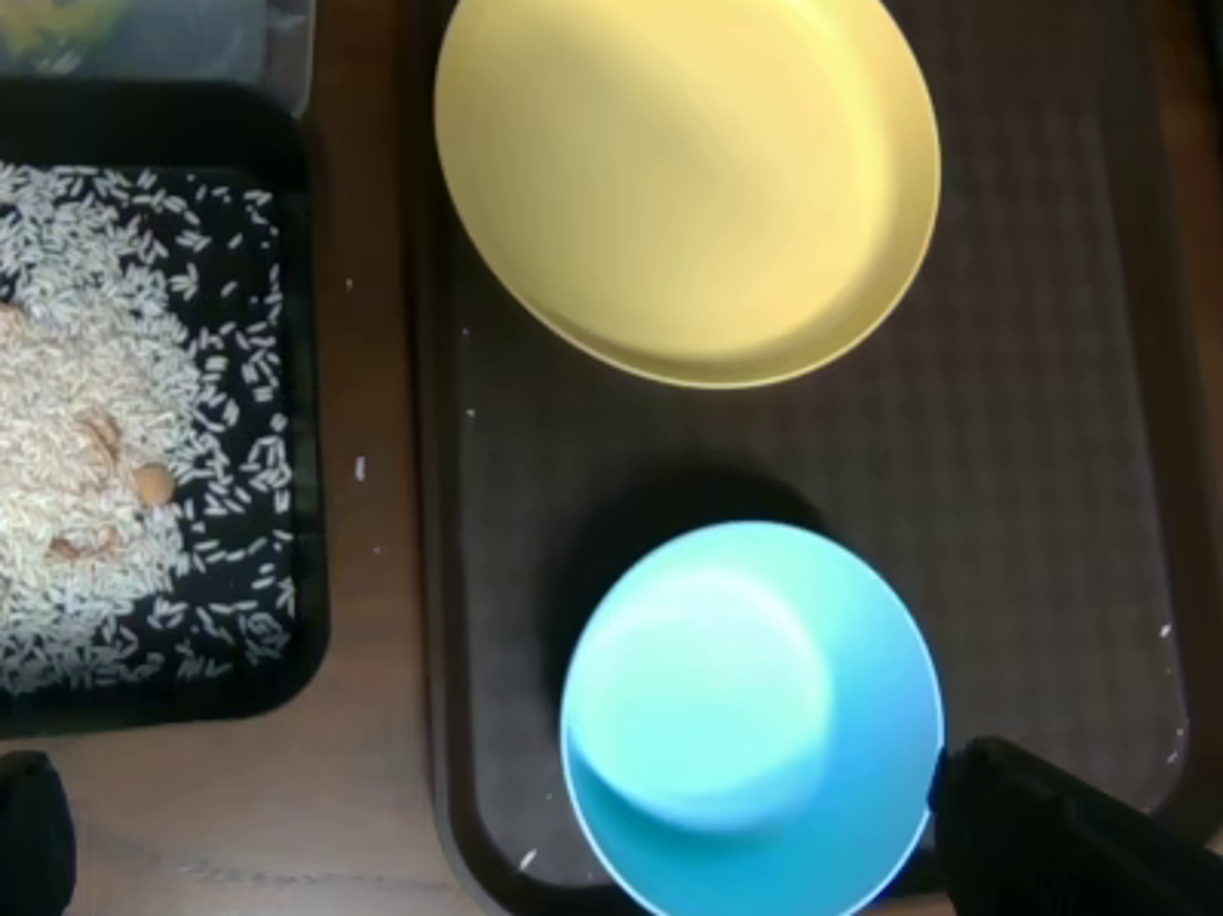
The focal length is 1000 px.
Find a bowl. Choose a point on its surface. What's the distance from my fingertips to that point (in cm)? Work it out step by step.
Where the fingertips would meet: pixel (485, 797), depth ≈ 9.5 cm
Bowl: pixel (749, 693), depth ≈ 32.7 cm
Ahead = object depth − fingertip depth = 32.7 − 9.5 = 23.2 cm
Right of the fingertips ≈ 8.4 cm
Down from the fingertips ≈ 4.8 cm
Distance = √(ahead² + right² + down²) = √(23.2² + 8.4² + 4.8²) = 25.1 cm
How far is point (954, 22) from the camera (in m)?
0.395
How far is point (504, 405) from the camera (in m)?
0.335
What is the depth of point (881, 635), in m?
0.310
